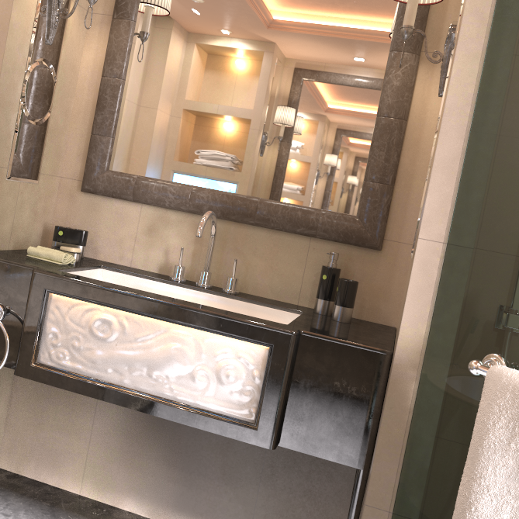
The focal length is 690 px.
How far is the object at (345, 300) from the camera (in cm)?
220.9
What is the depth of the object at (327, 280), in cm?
229.3
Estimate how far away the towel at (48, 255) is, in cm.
235.0
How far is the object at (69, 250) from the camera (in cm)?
244.9
